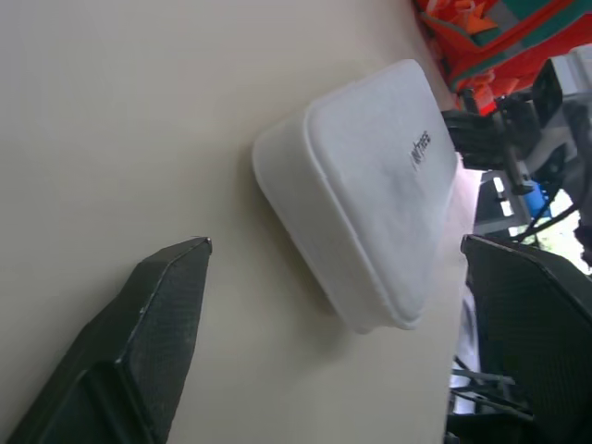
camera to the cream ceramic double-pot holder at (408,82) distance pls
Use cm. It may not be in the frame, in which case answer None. None
